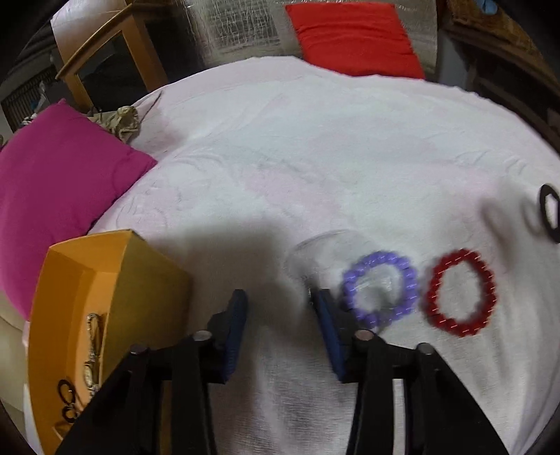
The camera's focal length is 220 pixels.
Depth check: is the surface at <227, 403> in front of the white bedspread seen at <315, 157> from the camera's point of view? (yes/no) yes
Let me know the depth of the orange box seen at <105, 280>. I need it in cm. 16.4 centimeters
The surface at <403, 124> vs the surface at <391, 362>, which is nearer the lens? the surface at <391, 362>
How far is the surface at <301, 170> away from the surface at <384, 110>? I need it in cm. 18.1 centimeters
